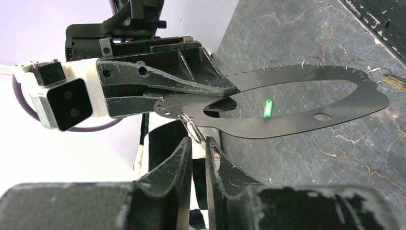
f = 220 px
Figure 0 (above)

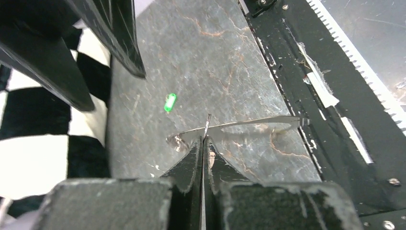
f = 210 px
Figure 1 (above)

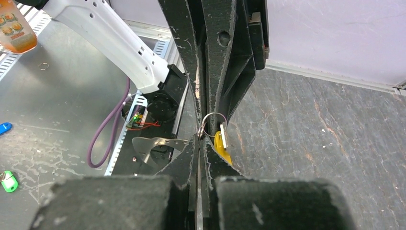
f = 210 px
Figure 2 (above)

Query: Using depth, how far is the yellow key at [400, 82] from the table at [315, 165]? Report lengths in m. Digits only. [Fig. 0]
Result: 0.182
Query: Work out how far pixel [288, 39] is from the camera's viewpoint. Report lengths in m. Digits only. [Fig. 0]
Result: 0.501
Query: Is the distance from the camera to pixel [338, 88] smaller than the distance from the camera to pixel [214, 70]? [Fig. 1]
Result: yes
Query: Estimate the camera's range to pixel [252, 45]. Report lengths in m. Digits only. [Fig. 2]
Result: 0.161
